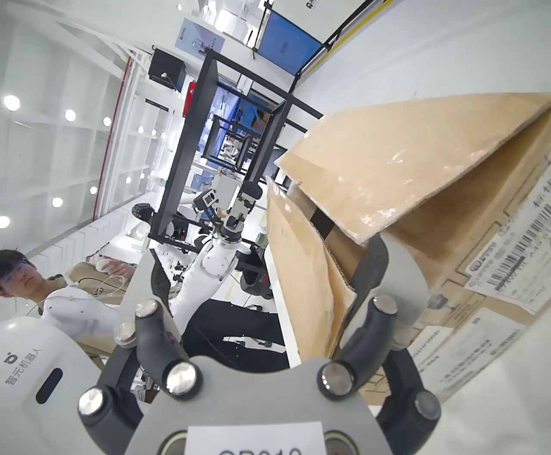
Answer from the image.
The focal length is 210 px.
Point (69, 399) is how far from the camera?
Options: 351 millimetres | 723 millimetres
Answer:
351 millimetres
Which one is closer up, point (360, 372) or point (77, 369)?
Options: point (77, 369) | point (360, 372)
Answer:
point (360, 372)
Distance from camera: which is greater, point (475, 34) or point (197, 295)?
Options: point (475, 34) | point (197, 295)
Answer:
point (475, 34)
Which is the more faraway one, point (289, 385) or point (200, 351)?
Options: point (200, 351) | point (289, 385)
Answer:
point (200, 351)
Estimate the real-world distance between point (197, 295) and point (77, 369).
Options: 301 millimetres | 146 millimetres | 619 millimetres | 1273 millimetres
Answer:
301 millimetres
